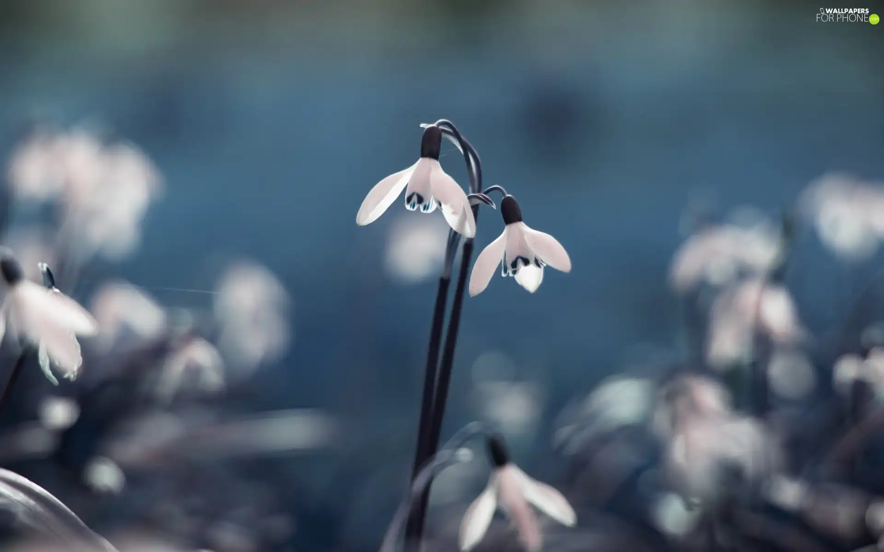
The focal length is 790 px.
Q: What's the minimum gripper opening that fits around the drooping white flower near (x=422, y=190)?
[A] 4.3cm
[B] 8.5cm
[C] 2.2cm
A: [C]
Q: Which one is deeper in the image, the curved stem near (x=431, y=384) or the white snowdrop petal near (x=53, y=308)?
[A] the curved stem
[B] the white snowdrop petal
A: [A]
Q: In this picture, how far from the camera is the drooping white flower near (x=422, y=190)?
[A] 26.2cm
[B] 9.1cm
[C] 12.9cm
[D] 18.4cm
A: [D]
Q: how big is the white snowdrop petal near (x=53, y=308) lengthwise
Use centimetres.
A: 2.0cm
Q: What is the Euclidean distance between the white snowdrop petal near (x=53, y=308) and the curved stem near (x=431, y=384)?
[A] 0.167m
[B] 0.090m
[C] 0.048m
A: [B]
